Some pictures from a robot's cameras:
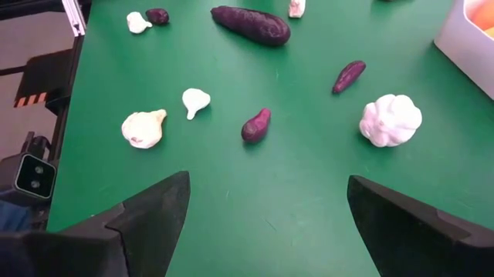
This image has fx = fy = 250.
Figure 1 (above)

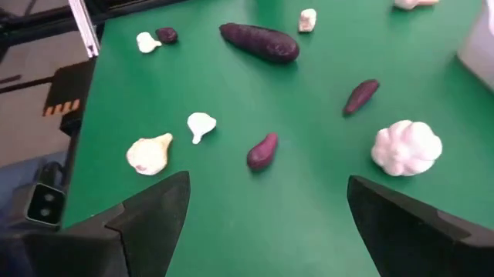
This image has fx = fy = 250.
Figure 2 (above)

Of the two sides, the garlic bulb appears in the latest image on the left.
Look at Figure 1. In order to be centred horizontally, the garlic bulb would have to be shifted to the left.
